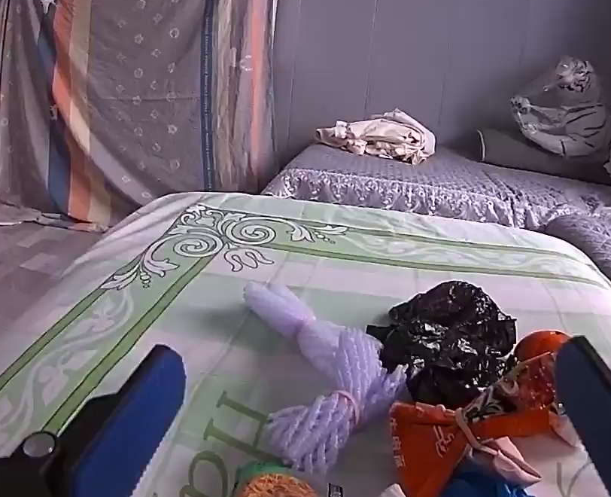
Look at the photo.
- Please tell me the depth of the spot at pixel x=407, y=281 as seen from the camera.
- Roughly 56.2cm
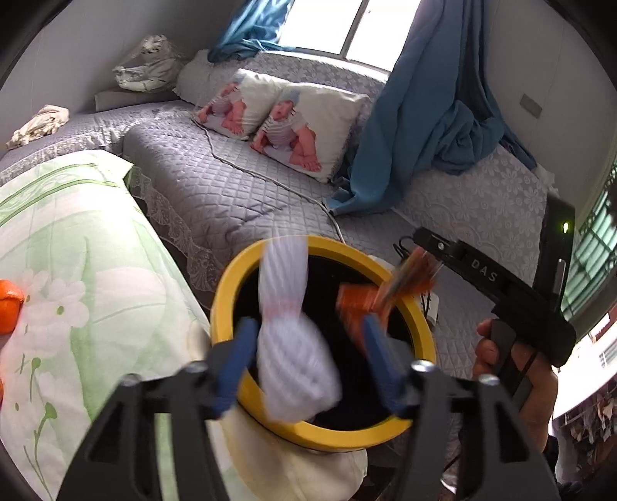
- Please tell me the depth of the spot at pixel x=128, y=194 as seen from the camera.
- Roughly 32.6cm
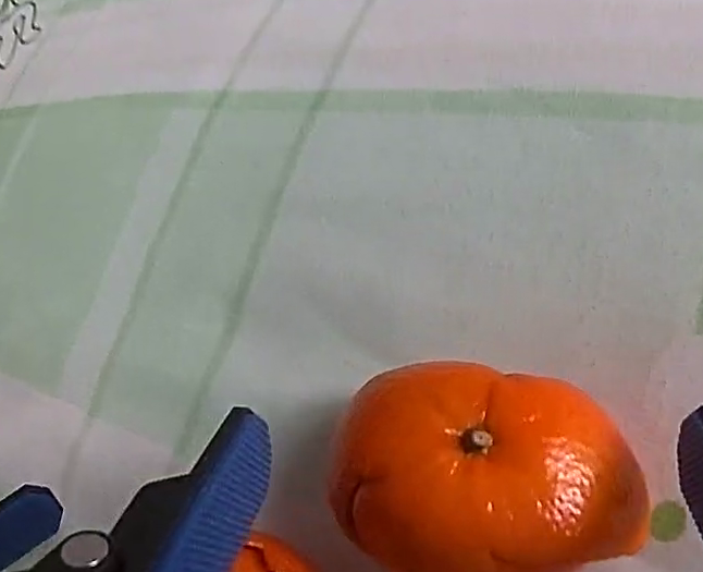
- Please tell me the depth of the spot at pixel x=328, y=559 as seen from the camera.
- Roughly 15.6cm
